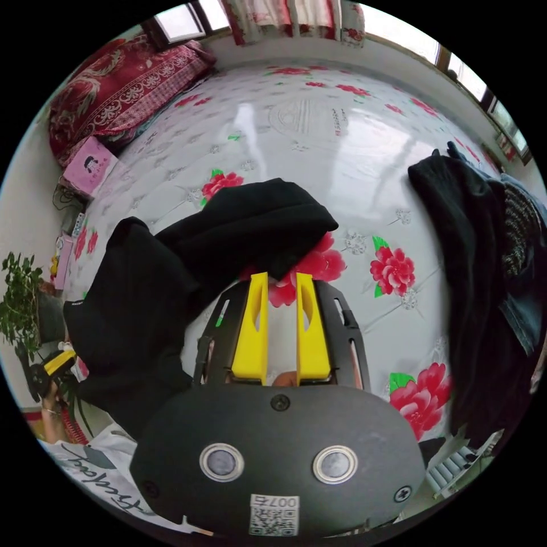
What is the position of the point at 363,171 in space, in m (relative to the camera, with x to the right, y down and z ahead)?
(0.185, -0.225, 0.249)

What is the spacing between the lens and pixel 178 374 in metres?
0.196

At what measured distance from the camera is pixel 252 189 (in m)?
0.200

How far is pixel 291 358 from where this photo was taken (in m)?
0.217

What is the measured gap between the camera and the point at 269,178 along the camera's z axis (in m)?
0.267

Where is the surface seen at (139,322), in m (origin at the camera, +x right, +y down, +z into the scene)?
(-0.226, 0.069, 0.208)

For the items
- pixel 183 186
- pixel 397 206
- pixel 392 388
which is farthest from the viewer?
pixel 183 186

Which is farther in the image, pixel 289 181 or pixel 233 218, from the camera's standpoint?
pixel 289 181

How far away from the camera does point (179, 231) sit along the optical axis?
22.0cm

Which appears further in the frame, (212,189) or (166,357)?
(212,189)

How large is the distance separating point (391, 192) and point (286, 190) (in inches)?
8.99

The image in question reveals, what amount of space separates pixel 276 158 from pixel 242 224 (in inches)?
7.91

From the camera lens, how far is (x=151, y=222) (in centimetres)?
28.6

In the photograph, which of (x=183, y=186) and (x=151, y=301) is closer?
(x=151, y=301)

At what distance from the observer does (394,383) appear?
0.612ft

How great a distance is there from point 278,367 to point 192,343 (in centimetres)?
14.6

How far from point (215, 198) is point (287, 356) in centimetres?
25.5

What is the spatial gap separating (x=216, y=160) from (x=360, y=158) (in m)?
0.325

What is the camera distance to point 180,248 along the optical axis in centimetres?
21.7

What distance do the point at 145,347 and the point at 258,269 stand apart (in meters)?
0.231

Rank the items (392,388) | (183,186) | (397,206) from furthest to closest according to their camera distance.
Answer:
(183,186)
(397,206)
(392,388)

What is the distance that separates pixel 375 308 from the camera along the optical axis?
0.697 feet

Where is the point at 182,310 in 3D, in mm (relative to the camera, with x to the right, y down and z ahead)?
(-123, 40, 195)
